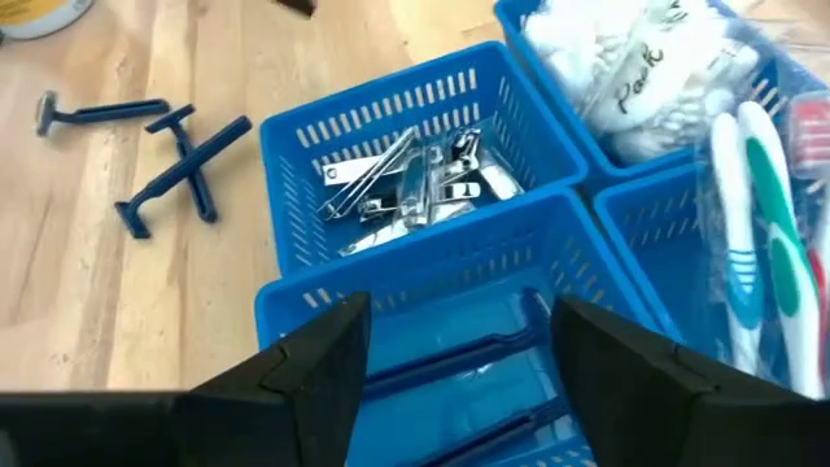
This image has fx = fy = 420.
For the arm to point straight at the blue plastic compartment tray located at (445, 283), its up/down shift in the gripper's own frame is 4 cm down.
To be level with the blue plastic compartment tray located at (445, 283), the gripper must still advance 10 cm.
